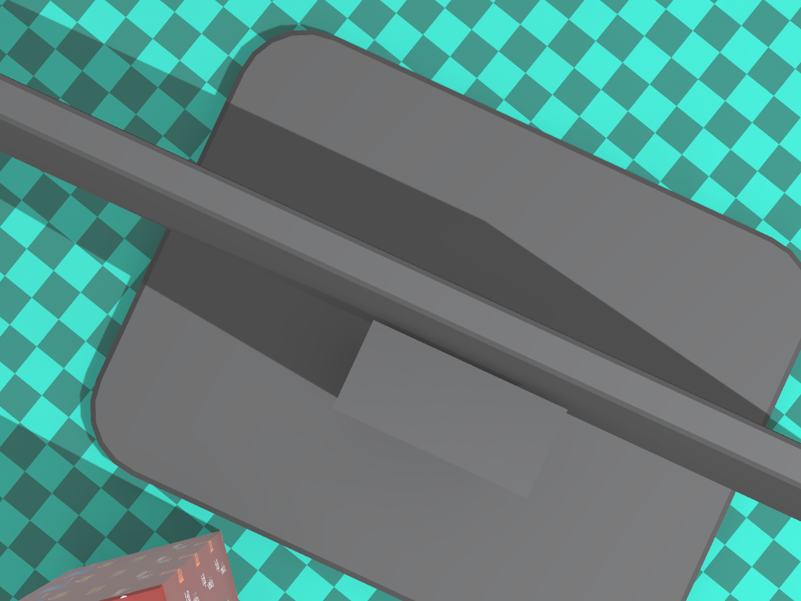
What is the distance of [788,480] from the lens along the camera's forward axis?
56.8 cm

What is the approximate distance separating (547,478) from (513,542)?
0.083 ft

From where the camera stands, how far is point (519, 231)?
101.7cm

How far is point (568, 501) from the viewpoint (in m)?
1.014

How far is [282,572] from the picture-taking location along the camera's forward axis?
1.023 meters

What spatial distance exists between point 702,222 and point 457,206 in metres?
0.086

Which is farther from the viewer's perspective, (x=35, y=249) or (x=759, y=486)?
(x=35, y=249)

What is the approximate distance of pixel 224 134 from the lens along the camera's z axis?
1017 millimetres

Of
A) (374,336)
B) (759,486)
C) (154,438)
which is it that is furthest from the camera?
(154,438)

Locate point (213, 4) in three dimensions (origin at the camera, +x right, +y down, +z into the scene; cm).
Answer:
(-6.6, -10.5, 102.9)

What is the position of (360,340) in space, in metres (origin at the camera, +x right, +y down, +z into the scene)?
(-0.014, 0.014, 1.015)

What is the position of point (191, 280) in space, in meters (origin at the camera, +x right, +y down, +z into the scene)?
(-0.073, -0.007, 1.016)

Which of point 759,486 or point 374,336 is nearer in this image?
point 759,486

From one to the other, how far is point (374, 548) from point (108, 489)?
9.6cm

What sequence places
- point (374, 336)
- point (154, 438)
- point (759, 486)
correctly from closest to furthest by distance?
point (759, 486) → point (374, 336) → point (154, 438)

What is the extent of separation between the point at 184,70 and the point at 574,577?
0.739 ft

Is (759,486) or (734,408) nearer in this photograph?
(759,486)

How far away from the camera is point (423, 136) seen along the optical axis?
40.07 inches

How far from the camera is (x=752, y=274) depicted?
3.337 feet

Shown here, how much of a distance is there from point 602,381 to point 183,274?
46.4 centimetres

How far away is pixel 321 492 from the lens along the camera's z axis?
1.014 meters

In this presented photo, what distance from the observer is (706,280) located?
101.7 cm

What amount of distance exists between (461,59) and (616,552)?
7.18 inches
